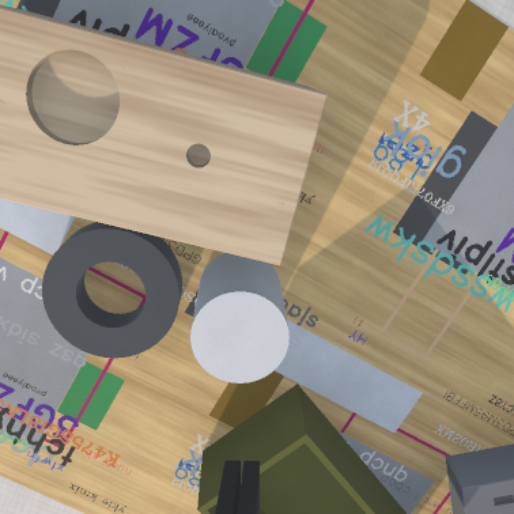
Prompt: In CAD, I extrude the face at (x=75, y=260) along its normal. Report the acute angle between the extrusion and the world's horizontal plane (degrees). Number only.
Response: 90

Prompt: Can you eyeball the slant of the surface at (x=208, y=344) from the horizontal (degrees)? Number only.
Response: 0

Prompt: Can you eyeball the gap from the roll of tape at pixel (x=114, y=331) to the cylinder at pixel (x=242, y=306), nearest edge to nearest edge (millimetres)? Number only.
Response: 8

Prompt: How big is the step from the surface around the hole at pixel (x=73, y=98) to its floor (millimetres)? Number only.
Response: 7

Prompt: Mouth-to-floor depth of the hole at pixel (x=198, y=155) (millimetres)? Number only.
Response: 8

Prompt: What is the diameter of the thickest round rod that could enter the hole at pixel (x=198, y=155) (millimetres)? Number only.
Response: 9

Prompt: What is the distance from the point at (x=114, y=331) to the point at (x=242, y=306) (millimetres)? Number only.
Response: 79

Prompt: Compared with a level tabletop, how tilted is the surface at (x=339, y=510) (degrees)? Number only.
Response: 0

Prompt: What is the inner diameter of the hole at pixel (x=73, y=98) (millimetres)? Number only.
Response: 32

